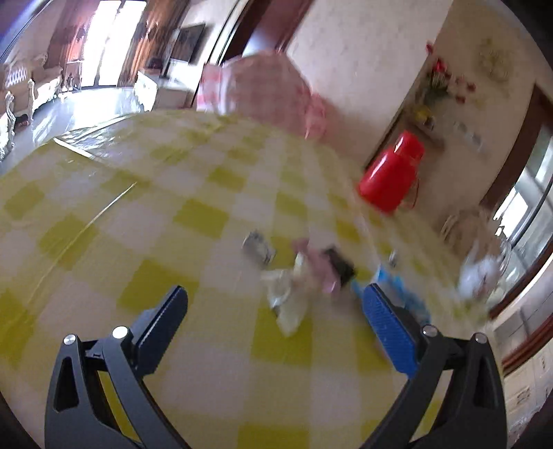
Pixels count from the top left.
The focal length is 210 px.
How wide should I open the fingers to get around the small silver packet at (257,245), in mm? 38 millimeters
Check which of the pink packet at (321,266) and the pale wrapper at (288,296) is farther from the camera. the pink packet
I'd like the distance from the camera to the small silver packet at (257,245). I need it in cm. 22.7 centimeters
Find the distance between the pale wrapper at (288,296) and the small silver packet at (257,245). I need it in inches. 2.7 inches
